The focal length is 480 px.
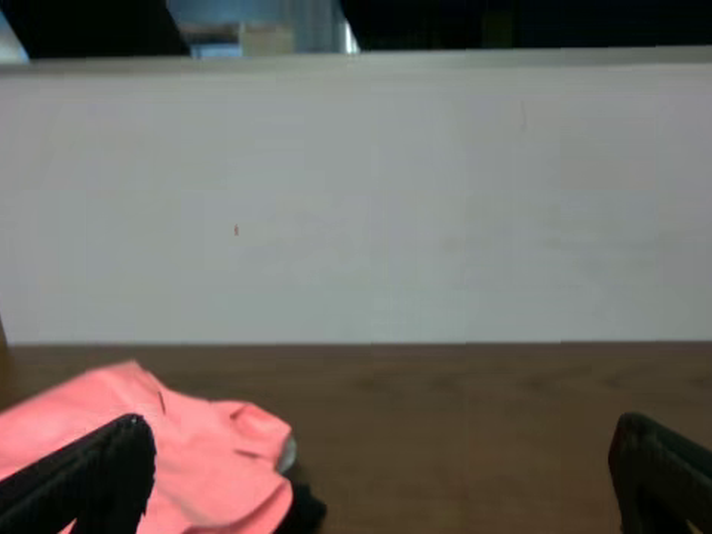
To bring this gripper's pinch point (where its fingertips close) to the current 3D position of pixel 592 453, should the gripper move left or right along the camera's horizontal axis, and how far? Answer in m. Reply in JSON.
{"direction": "right", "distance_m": 0.221}

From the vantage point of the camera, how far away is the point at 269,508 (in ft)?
0.960

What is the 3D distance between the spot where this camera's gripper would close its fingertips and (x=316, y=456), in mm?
391

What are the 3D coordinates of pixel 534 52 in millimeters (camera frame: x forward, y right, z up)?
(549, 208, 249)

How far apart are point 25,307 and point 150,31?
1.355 ft

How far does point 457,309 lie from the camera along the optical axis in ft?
2.120

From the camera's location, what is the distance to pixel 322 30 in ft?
1.963

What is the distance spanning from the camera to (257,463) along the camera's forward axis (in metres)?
0.316

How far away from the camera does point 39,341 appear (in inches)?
27.58

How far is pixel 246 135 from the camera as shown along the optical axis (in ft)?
1.953

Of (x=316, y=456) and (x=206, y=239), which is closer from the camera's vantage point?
(x=316, y=456)

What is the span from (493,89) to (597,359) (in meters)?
0.363

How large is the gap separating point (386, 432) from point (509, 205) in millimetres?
315

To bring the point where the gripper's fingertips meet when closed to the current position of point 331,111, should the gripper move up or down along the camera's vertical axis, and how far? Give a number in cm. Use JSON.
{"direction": "up", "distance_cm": 22.0}

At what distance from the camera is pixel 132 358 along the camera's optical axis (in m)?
0.653

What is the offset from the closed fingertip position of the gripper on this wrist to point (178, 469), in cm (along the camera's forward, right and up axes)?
(20.4, -11.2, -9.1)

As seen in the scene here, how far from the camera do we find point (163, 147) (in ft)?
1.987

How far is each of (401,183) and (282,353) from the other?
275 mm

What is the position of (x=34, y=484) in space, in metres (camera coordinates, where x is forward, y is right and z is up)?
(0.067, -0.044, -0.030)

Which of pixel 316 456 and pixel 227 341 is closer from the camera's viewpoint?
pixel 316 456

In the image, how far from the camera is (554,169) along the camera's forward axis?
0.583m

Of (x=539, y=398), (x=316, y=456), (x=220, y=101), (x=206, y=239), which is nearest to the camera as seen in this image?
(x=316, y=456)

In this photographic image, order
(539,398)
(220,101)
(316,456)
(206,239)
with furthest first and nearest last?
(206,239)
(220,101)
(539,398)
(316,456)

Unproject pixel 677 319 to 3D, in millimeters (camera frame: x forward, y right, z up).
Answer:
(631, 435, -71)

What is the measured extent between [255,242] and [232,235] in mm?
32

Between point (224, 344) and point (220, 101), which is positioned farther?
point (224, 344)

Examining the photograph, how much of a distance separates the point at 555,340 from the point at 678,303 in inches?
6.63
